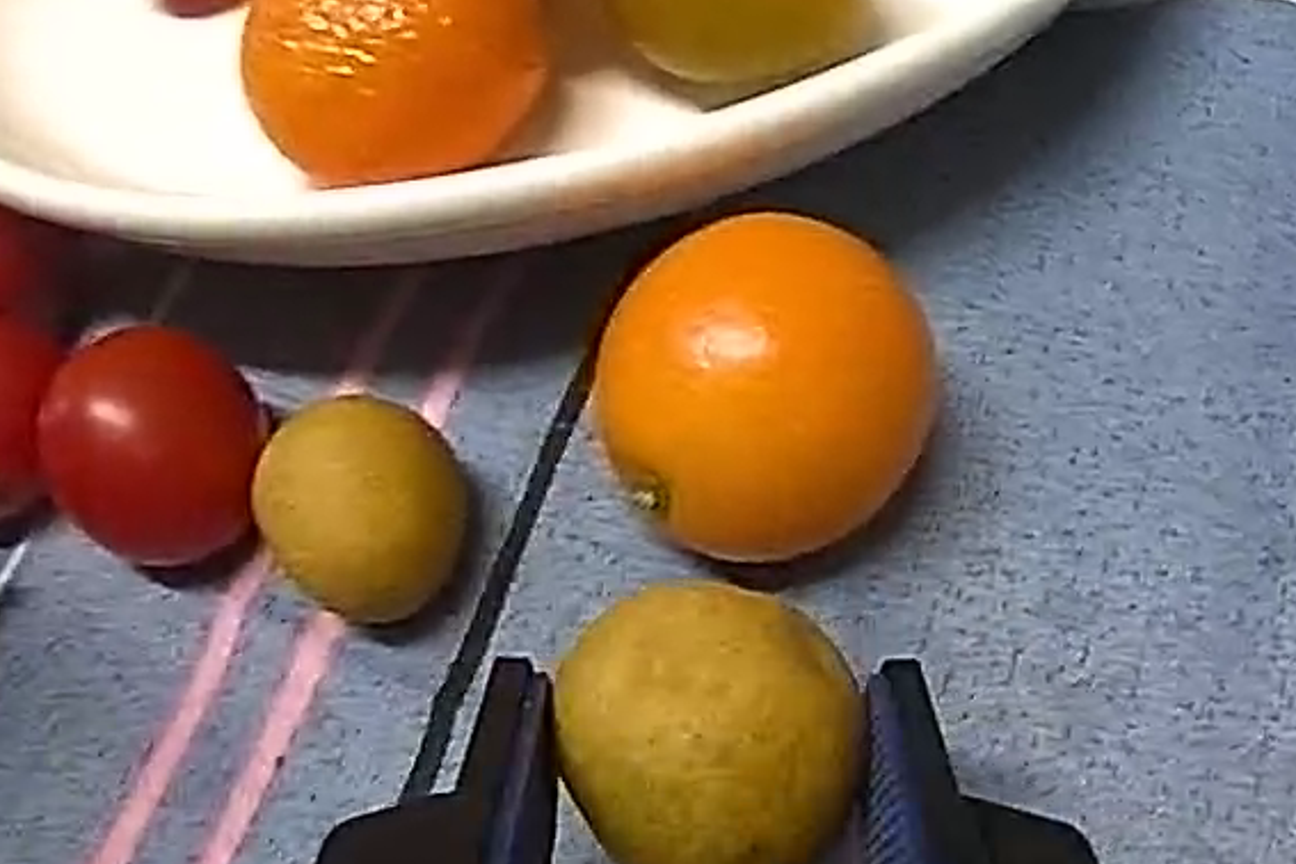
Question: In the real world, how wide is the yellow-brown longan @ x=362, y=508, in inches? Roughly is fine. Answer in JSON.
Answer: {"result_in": 1}

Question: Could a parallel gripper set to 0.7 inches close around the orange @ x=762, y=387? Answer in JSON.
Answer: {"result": false}

